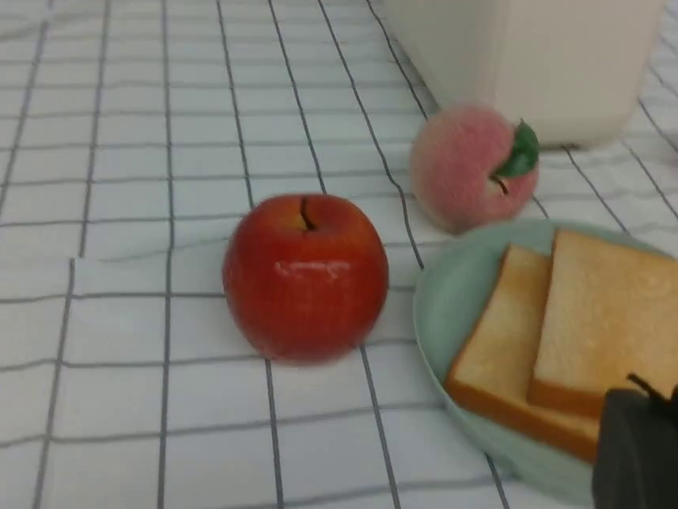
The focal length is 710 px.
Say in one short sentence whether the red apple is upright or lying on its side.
The red apple is upright, with its stem pointing up.

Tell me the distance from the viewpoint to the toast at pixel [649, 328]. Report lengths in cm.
Roughly 34.5 centimeters.

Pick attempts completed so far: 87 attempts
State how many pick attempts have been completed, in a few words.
87 attempts

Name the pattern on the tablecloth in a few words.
A dark grid on white

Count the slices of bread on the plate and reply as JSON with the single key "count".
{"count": 2}

